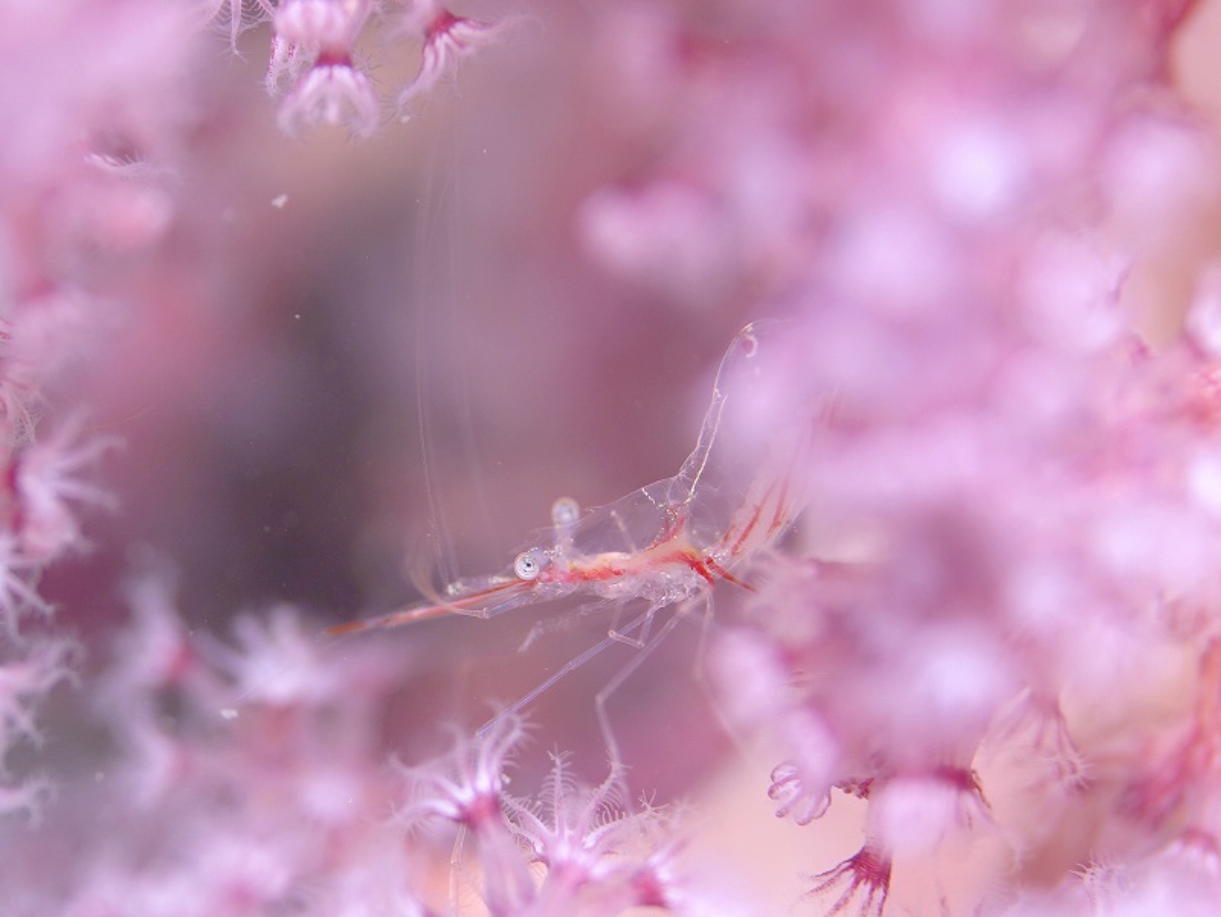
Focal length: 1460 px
From the lens, the transparent shrimp seen at (661, 518) is about 5.8 cm away.
Relative to the camera, the white coral polyp seen at (331, 101) sits at a depth of 4.6 cm.
The Euclidean distance from the transparent shrimp seen at (661, 518) to the white coral polyp seen at (331, 101) measures 2.1 cm.
